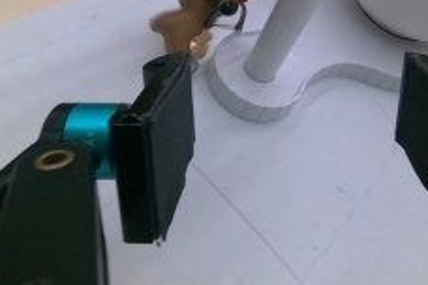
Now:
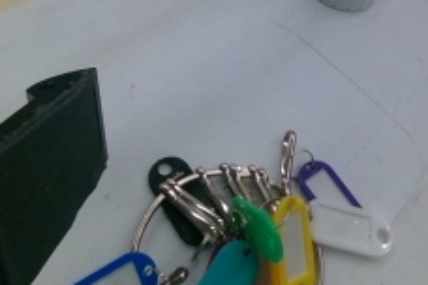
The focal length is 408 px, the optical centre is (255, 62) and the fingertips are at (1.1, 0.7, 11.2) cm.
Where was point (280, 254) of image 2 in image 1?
out of view
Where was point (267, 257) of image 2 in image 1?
out of view
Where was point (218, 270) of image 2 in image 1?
out of view
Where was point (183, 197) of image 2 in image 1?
out of view
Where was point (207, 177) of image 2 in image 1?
out of view
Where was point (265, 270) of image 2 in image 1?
out of view
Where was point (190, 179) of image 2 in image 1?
out of view
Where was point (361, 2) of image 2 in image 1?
[275, 113]
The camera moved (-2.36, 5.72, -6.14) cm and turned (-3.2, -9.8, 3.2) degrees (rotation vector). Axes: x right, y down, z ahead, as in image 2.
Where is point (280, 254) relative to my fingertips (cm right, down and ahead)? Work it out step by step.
In image 1: out of view, so can't triangulate
Depth by eye ≈ 16.4 cm
Right of the camera = (x − centre x) × depth ÷ focal length = (280 − 255) × 16.4 ÷ 408 = 1.0 cm
Down from the camera = (y − centre y) × depth ÷ focal length = (254 − 62) × 16.4 ÷ 408 = 7.7 cm
Offset = (right, down, depth) − fingertips = (1.0, 7.7, 16.4) − (1.1, 0.7, 11.2) = (-0.1, 7.0, 5.2) cm
Between the fingers? no
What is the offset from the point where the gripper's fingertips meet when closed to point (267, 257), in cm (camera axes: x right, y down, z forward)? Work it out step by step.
In image 1: out of view, so can't triangulate
Depth by eye ≈ 16.7 cm
Right of the camera = (x − centre x) × depth ÷ focal length = (267 − 255) × 16.7 ÷ 408 = 0.5 cm
Down from the camera = (y − centre y) × depth ÷ focal length = (257 − 62) × 16.7 ÷ 408 = 8.0 cm
Offset = (right, down, depth) − fingertips = (0.5, 8.0, 16.7) − (1.1, 0.7, 11.2) = (-0.6, 7.3, 5.5) cm
Between the fingers? no
